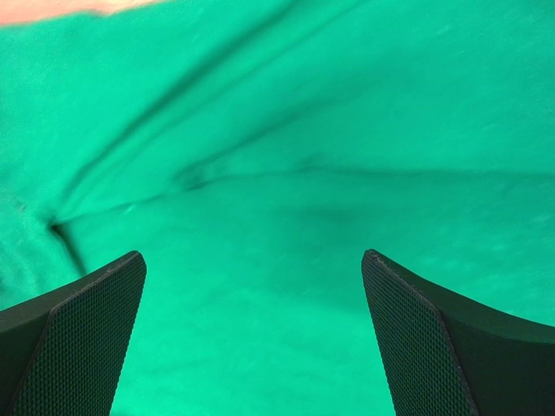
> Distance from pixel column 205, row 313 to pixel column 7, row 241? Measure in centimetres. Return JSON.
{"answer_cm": 18.6}
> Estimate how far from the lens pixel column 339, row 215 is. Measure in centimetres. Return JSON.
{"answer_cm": 21.8}
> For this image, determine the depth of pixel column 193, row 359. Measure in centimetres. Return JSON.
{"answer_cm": 28.4}
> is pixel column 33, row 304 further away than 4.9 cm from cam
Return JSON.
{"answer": true}
